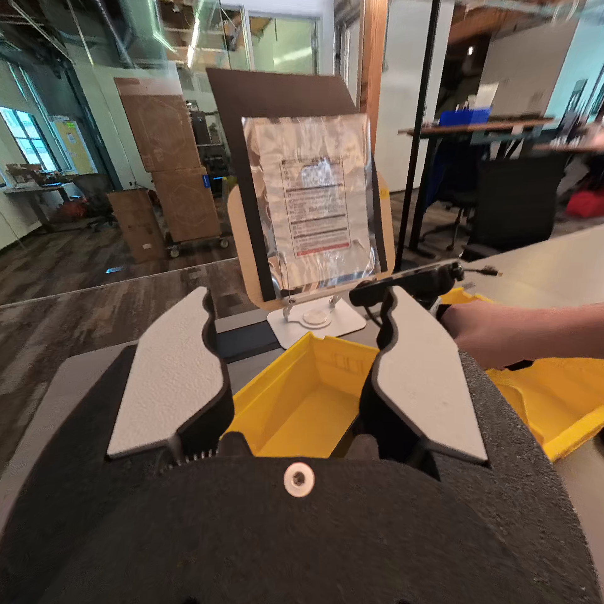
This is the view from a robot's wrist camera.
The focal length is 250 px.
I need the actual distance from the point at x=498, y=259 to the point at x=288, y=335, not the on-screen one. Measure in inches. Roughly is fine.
The vector from the point at x=498, y=259 to the point at x=288, y=335 has a length of 37 inches.
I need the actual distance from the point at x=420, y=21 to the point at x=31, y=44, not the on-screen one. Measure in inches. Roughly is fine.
The vector from the point at x=420, y=21 to the point at x=31, y=44 has a length of 249 inches.
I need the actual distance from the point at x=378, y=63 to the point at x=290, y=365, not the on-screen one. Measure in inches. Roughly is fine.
The vector from the point at x=378, y=63 to the point at x=290, y=365 has a length of 129 inches.
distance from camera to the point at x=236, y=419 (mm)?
Looking through the camera, the point at x=236, y=419 is about 328 millimeters away.
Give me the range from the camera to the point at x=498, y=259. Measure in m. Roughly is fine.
The distance from the camera to the point at x=498, y=259 is 1.00 meters.
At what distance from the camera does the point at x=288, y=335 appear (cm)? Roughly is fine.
The distance from the camera to the point at x=288, y=335 is 61 centimeters.
